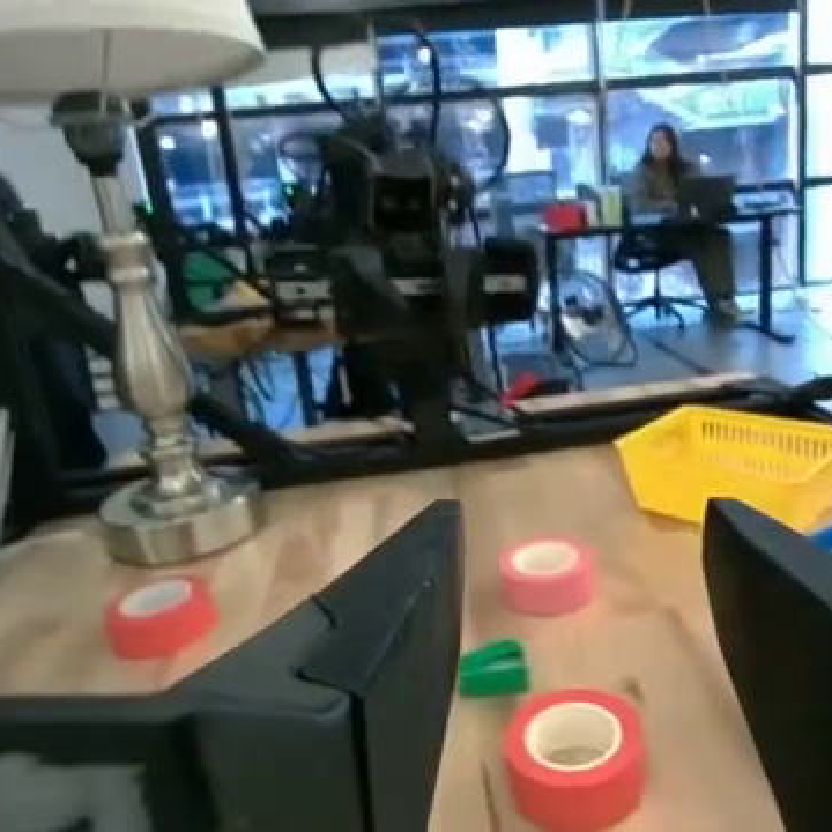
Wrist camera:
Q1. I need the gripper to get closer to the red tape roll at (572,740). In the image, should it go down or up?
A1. down

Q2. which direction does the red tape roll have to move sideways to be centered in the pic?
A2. left

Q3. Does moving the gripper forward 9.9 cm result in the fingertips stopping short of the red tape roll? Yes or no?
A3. yes

